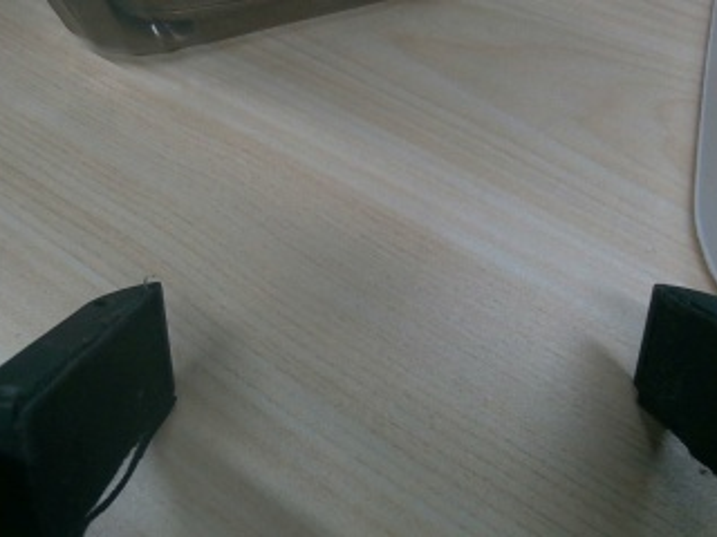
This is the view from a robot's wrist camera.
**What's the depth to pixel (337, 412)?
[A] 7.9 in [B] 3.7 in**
B

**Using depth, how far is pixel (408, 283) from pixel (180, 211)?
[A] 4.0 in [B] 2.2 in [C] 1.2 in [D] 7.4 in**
B

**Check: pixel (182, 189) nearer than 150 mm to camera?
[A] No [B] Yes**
B

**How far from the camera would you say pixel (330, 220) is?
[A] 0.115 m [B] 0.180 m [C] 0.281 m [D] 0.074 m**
A

